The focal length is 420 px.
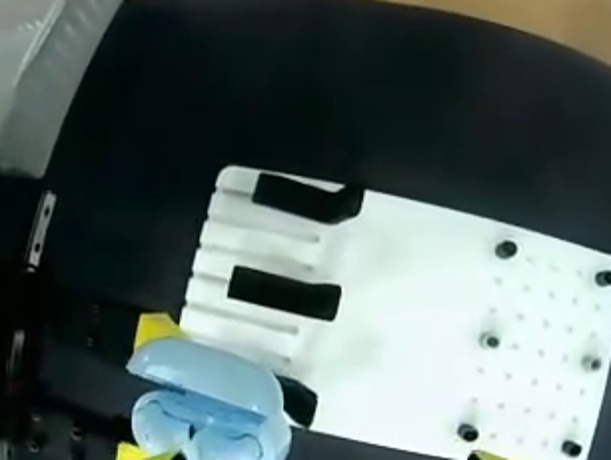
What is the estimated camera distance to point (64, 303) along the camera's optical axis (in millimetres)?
138

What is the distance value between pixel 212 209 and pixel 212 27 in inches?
6.94

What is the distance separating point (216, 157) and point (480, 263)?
197mm

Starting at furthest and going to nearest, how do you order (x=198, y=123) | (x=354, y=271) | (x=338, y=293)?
(x=198, y=123) → (x=354, y=271) → (x=338, y=293)

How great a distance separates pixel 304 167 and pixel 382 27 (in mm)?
143

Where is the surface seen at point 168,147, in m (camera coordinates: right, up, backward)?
(-0.105, 0.066, -0.311)

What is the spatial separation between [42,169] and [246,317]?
0.236 meters

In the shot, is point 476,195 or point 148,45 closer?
point 476,195

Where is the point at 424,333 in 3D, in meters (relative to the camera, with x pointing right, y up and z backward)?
(0.074, -0.063, -0.250)

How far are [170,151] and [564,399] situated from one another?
33.4 centimetres

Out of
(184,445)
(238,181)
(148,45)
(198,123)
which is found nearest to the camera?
(184,445)

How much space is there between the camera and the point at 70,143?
32.9cm

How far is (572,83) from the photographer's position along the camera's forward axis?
0.950ft

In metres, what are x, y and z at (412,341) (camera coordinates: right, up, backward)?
(0.066, -0.068, -0.250)

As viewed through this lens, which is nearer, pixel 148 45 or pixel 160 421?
pixel 160 421

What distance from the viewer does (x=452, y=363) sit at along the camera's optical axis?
24.4 centimetres

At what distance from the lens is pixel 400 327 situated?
25.3cm

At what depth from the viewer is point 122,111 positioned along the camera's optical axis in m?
0.328

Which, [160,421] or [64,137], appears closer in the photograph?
[160,421]

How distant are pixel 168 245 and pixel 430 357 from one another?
0.634 ft

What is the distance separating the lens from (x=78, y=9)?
0.304m

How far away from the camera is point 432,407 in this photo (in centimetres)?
23.8

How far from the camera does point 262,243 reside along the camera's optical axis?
10.88 inches
